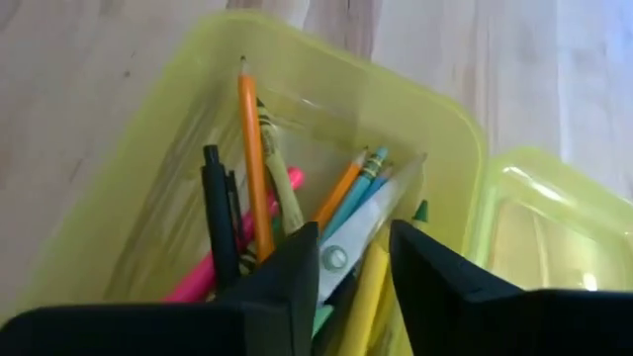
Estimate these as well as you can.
(1) Does the scissors at pixel (358, 234) sit beyond the 7.3 cm mark from the camera? (Y/N)
Solution: Y
(2) how far apart the orange pencil at pixel (253, 157) and the spot at (212, 133)
Solution: 3.9 cm
(3) hey which is further back, the orange pencil at pixel (253, 157) or the spot at (219, 58)
Solution: The spot at (219, 58)
(4) Distance, the scissors at pixel (358, 234) to the spot at (468, 335)?
Solution: 8.6 cm
(5) Depth reading at the spot at (488, 133)?
Solution: 19.8 cm
(6) Tell me how far into the scene the spot at (218, 279) sits, measured from the camera.
Solution: 12.1 cm
(7) How far away from the viewer does the spot at (468, 335) sit?
Solution: 5.6 cm
(8) Q: distance between the spot at (219, 58) and the spot at (240, 236)?
Solution: 10.0 cm
